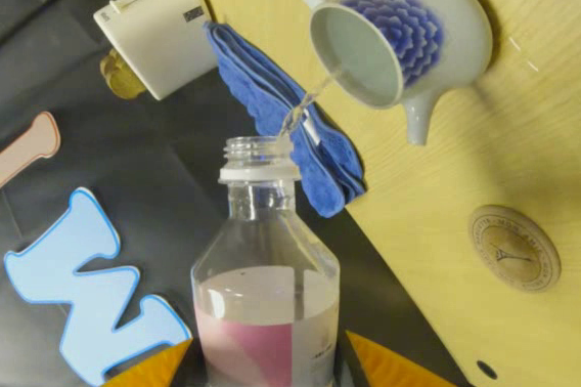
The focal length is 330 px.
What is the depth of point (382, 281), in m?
0.501
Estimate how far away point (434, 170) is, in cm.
25.5
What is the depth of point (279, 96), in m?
0.416
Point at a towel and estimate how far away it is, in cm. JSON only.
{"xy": [266, 90], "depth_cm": 42.8}
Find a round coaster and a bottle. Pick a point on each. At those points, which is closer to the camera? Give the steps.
Round coaster: at (517, 249), depth ≈ 20.0 cm
Bottle: at (266, 269), depth ≈ 11.0 cm
Compare the depths: 11.0 < 20.0
Closer: bottle
